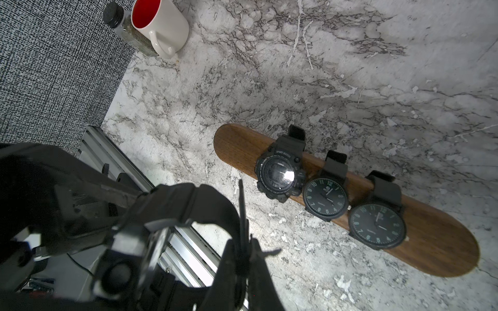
Distance the end effector must still advance to draw level with the brown wooden stand located at (440, 248) (millimeters)?
Answer:
31 millimetres
If we only count the gripper's forward direction, how far is the black watch located at (279, 171) from the fingertips (millimeters)?
Answer:
91 millimetres
Would the gripper have to move left or right to meet the brown wooden stand located at (440, 248)?
Answer:
right
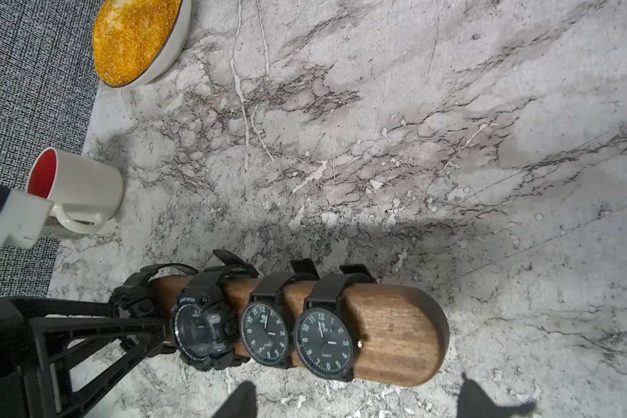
Distance the end effector must still advance to draw level with the black watch located at (265, 325) (millimeters)?
Answer:
91 millimetres
If we only count the gripper's forward direction, how far is the brown wooden stand located at (398, 318) from the fingertips (millimeters)?
Answer:
70 millimetres
Would the gripper have to move left or right to meet the brown wooden stand located at (398, 318)?
Answer:
right
